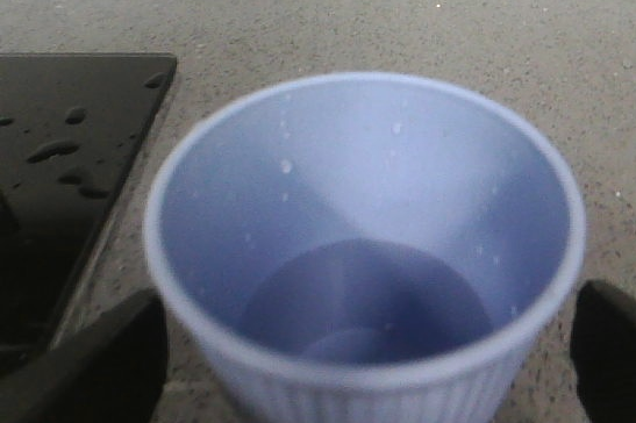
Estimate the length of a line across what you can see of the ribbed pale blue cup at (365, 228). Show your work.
Real size ≈ 8.6 cm
Edge pixels: (250, 416), (454, 85)
Size in the image = sqrt((454 - 250)^2 + (416 - 85)^2) = 389 px
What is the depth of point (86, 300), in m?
0.223
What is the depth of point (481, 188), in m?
0.143
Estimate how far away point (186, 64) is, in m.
0.356
